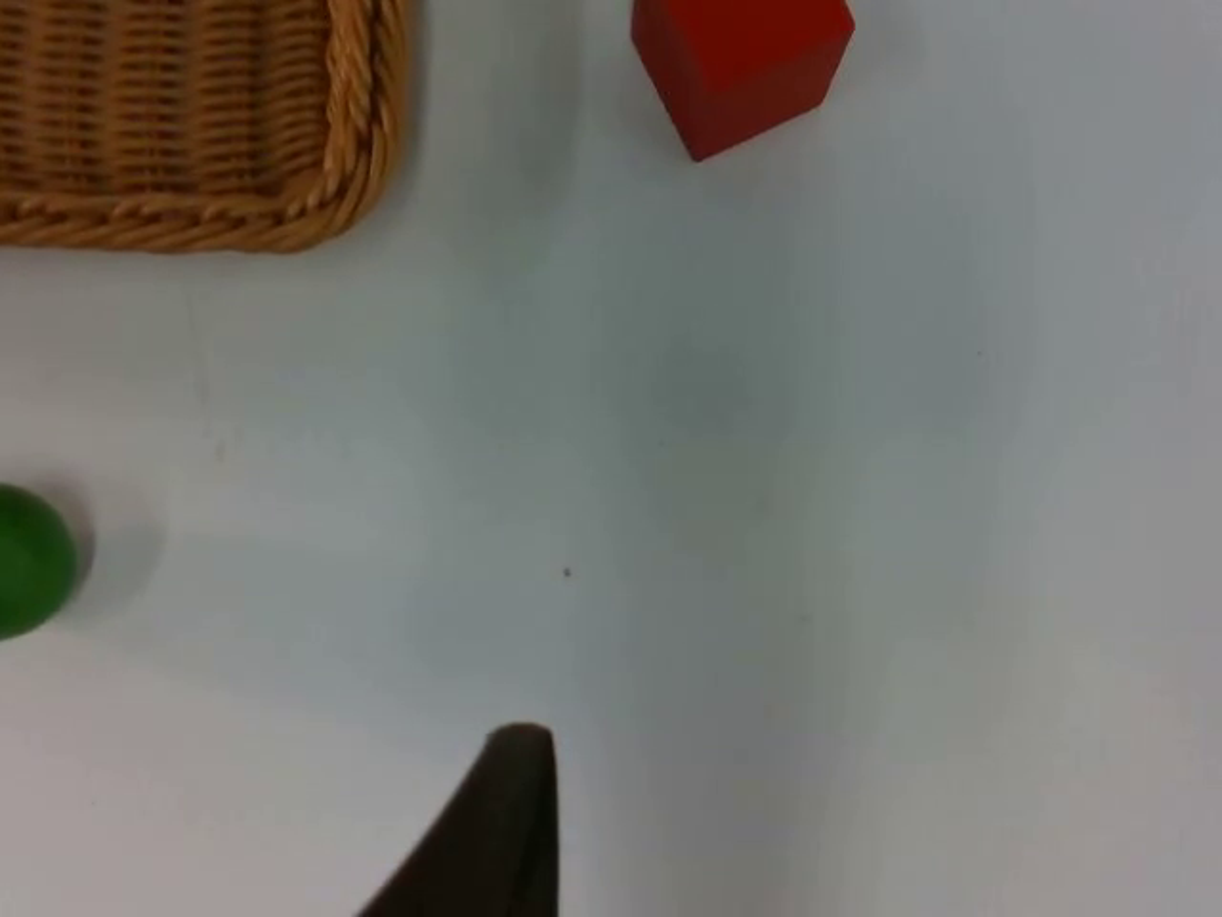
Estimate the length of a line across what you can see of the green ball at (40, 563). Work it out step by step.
True size ≈ 3.5 cm
Edges: (40, 497), (40, 625)
Size in pixels = 625 - 497 = 128 px
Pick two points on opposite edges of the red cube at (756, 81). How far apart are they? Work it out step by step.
True size ≈ 5.6 cm
Edges: (652, 81), (831, 81)
Size in pixels = 831 - 652 = 179 px
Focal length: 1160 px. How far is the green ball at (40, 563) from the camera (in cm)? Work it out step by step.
Distance = focal length × true size / size in pixels = 1160 × 3.5 / 128 = 31.7 cm
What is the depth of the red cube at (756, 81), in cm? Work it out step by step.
Distance = focal length × true size / size in pixels = 1160 × 5.6 / 179 = 36.3 cm
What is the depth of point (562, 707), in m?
0.34
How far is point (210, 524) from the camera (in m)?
0.35
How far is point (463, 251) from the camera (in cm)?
36.8
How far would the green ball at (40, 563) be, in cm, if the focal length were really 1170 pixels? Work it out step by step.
Distance = focal length × true size / size in pixels = 1170 × 3.5 / 128 = 32.0 cm
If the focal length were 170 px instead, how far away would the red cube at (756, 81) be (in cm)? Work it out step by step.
Distance = focal length × true size / size in pixels = 170 × 5.6 / 179 = 5.3 cm
